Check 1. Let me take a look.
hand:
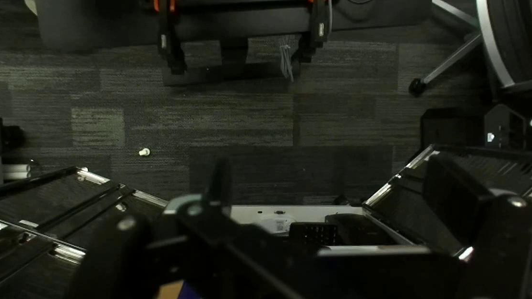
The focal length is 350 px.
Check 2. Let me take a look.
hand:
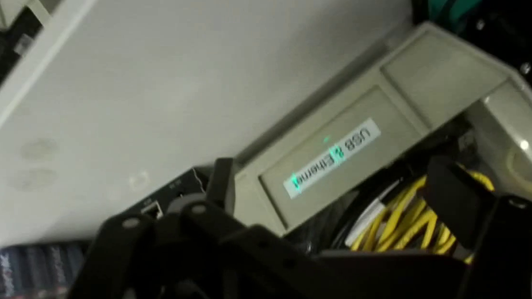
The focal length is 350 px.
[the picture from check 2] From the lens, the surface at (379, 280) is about 9cm away.
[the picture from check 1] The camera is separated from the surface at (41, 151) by 151cm.
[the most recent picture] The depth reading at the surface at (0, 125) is 17cm.
